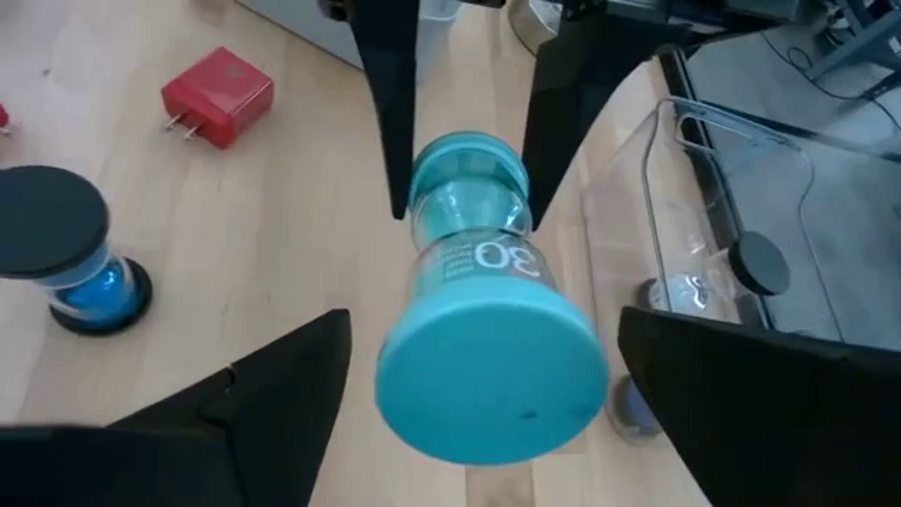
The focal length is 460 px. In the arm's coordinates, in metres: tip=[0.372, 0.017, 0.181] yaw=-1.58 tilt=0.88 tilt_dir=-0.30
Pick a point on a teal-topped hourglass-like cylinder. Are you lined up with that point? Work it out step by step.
Teal-topped hourglass-like cylinder: at (493, 373)
Spot straight below the gripper: (492, 330)
Offset right in the image: about -0.011 m
Offset up in the image: about -0.015 m
Image right, in the arm's axes = (cos(yaw), sin(yaw)) = (cos(-1.58), sin(-1.58)) = (-0.009, -1.000)
Image up, in the arm's axes = (-sin(yaw), cos(yaw)) = (1.000, -0.009)
Move = offset right * image right + offset up * image up = -0.011 * (-0.009, -1.000) + (-0.015) * (1.000, -0.009) = (-0.015, 0.011) m
Goal = tip + move = (0.372, 0.017) + (-0.015, 0.011) = (0.357, 0.028) m
Distance to move = sqrt((-0.015)^2 + 0.011^2) = 0.019 m
Lined up (within 0.02 m)? 0.019 < 0.02, so yes
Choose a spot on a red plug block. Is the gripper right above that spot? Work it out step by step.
Red plug block: at (217, 97)
Spot straight below the gripper: (492, 330)
Offset right in the image: about -0.115 m
Offset up in the image: about 0.192 m
Image right, in the arm's axes = (cos(yaw), sin(yaw)) = (cos(-1.58), sin(-1.58)) = (-0.009, -1.000)
Image up, in the arm's axes = (-sin(yaw), cos(yaw)) = (1.000, -0.009)
Move = offset right * image right + offset up * image up = -0.115 * (-0.009, -1.000) + 0.192 * (1.000, -0.009) = (0.193, 0.113) m
Goal = tip + move = (0.372, 0.017) + (0.193, 0.113) = (0.565, 0.130) m
Distance to move = sqrt(0.193^2 + 0.113^2) = 0.224 m
Lined up (within 0.02 m)? 0.224 >= 0.02, so no
